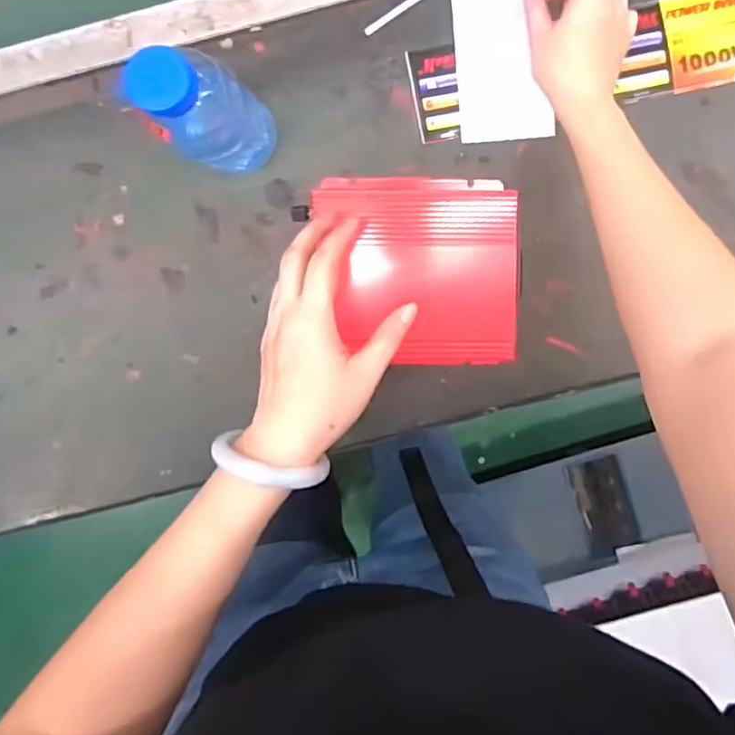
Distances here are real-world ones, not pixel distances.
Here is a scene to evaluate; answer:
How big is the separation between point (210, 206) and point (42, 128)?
0.557 ft

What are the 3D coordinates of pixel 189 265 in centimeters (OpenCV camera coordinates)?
(-16.6, -9.9, 58.0)

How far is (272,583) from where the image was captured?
0.62 metres

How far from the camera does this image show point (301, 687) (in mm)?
279

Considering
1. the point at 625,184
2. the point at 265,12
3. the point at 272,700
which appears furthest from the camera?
the point at 265,12

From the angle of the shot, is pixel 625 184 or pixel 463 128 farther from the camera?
pixel 463 128

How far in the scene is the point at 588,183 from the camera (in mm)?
433

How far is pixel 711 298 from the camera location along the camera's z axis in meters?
0.35

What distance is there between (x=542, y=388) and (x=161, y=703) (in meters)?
0.38

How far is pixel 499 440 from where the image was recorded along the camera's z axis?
1345 millimetres

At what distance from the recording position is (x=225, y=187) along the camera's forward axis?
55.9cm

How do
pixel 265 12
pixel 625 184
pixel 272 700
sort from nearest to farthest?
pixel 272 700 → pixel 625 184 → pixel 265 12

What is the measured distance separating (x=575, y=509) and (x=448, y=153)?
3.039 feet

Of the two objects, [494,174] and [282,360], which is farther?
[494,174]

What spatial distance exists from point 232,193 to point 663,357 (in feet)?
1.28

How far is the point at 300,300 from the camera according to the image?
406mm

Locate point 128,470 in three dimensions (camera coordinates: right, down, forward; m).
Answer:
(-0.226, 0.091, 0.620)

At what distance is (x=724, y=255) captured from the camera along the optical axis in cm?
36.6

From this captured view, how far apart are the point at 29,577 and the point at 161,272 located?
110.8cm

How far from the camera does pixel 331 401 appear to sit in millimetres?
396

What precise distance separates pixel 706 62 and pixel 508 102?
17.7 centimetres

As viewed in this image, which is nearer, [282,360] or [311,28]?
[282,360]

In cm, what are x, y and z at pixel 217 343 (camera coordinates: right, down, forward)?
(-14.2, -2.8, 60.1)
